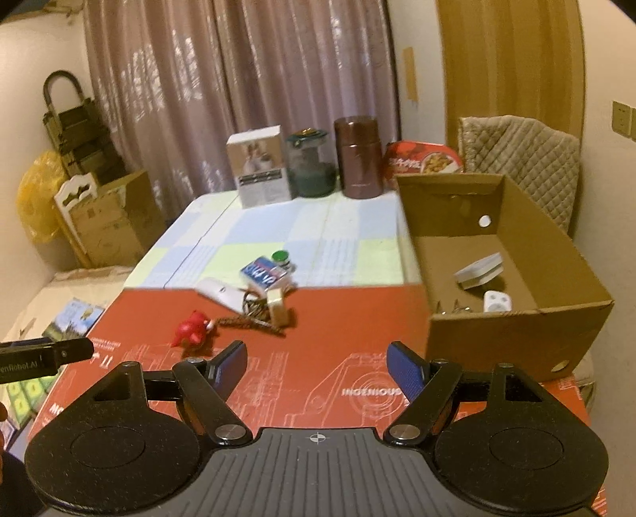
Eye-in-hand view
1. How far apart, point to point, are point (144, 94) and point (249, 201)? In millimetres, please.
Between point (144, 94) and point (249, 201), the distance is 1414 millimetres.
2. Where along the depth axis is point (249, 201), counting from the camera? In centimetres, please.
From the lens, point (249, 201) is about 74.4 centimetres away.
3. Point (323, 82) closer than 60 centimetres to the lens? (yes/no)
No.
